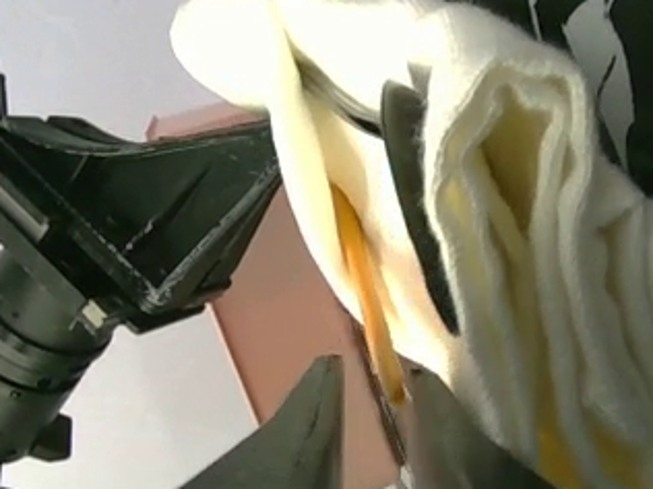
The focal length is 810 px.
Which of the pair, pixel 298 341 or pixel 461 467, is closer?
pixel 461 467

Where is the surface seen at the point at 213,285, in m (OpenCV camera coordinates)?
(-0.047, 0.018, 0.344)

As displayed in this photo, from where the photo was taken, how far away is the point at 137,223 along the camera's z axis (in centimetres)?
32.3

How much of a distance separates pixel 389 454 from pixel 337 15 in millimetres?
448

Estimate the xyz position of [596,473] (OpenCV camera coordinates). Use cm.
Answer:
(3.5, 3.0, 10.3)

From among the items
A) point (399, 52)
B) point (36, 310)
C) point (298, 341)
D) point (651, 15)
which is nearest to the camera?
point (651, 15)

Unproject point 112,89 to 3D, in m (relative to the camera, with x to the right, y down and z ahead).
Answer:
(-0.204, -0.148, 0.801)

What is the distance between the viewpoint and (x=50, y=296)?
0.330 m

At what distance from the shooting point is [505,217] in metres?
0.093

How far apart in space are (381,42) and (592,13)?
51mm

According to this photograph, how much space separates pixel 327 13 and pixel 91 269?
7.06 inches

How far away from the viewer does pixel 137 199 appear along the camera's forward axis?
1.061 feet

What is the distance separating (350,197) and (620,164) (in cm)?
10.1

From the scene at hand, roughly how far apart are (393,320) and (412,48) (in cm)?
7.6

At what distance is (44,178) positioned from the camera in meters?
0.329

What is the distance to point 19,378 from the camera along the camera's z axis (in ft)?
1.136

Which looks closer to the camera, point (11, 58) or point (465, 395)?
point (465, 395)

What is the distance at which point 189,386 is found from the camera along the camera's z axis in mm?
833

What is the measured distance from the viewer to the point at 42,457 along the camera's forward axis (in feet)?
1.286

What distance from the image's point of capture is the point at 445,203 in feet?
0.300

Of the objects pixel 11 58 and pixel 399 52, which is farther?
pixel 11 58

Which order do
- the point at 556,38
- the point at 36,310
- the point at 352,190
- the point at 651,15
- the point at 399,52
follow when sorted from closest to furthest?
the point at 651,15 < the point at 556,38 < the point at 399,52 < the point at 352,190 < the point at 36,310

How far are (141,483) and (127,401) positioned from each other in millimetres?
89
